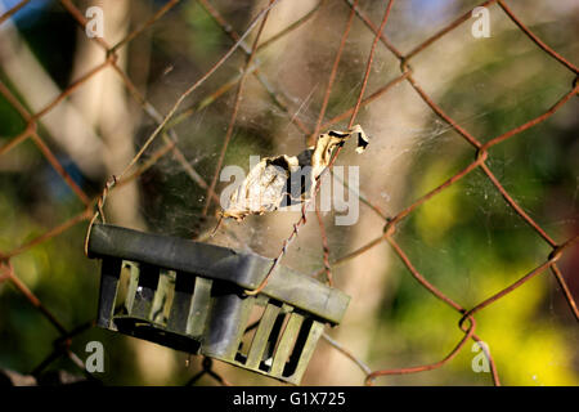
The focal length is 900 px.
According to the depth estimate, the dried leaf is 515 millimetres from the camera.
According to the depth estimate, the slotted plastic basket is 478 millimetres from the camera.
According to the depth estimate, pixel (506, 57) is 646 millimetres from the camera.
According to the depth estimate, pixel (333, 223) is 584 millimetres from the camera.
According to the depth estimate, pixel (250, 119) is 601 millimetres from the camera.
